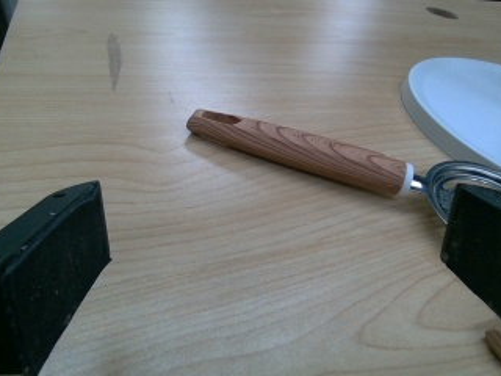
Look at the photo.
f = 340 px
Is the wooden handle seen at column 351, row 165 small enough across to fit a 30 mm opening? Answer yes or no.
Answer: yes
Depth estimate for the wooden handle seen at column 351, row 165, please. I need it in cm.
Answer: 17
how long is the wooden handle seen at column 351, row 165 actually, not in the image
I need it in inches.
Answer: 5
